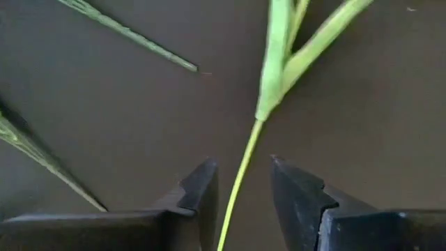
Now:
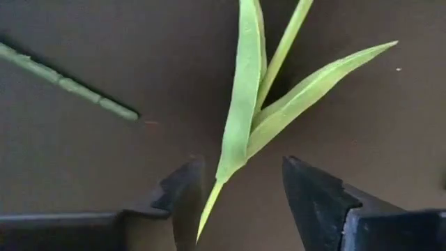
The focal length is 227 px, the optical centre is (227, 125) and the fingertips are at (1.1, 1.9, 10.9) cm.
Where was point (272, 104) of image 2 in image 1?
[297, 50]
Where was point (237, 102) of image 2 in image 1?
[271, 42]
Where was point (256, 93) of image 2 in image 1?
[285, 33]
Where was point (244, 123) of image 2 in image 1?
[277, 62]
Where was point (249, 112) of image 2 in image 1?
[279, 50]
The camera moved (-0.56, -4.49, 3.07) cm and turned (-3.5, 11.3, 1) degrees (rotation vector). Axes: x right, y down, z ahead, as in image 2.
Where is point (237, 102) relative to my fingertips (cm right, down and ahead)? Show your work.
Match in image 1: (271, 42)
Lens distortion: small
Corrected for the turn = (271, 42) rotated by (3.5, -11.3, -1) degrees = (225, 27)
Parallax in y = 27 - 102 = -75 px
Pixels from centre = 27 - 125 = -98 px
Depth = (focal length · move down - pixels from centre · move ahead) / parallax = (227 · (-4.49) - (-98) · 3.07) / (-75) = (-1019.23 - (-300.86)) / (-75) = -718.37 / (-75) = 9.6 cm
Right of the camera = (x - centre x) · depth / focal length = (237 - 227) · 9.6 / 227 = 0.4 cm
Down from the camera = (y - centre y) · depth / focal length = (102 - 125) · 9.6 / 227 = -1.0 cm
Offset = (right, down, depth) - fingertips = (0.4, -1.0, 9.6) - (1.1, 1.9, 10.9) = (-0.7, -2.9, -1.3) cm
Between the fingers? no
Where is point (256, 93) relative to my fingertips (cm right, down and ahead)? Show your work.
Match in image 1: (285, 33)
Lens distortion: small
Corrected for the turn = (285, 33) rotated by (3.5, -11.3, -1) degrees = (238, 19)
Parallax in y = 19 - 93 = -74 px
Pixels from centre = 19 - 125 = -106 px
Depth = (focal length · move down - pixels from centre · move ahead) / parallax = (227 · (-4.49) - (-106) · 3.07) / (-74) = (-1019.23 - (-325.42)) / (-74) = -693.81 / (-74) = 9.4 cm
Right of the camera = (x - centre x) · depth / focal length = (256 - 227) · 9.4 / 227 = 1.2 cm
Down from the camera = (y - centre y) · depth / focal length = (93 - 125) · 9.4 / 227 = -1.3 cm
Offset = (right, down, depth) - fingertips = (1.2, -1.3, 9.4) - (1.1, 1.9, 10.9) = (0.1, -3.2, -1.5) cm
Between the fingers? no
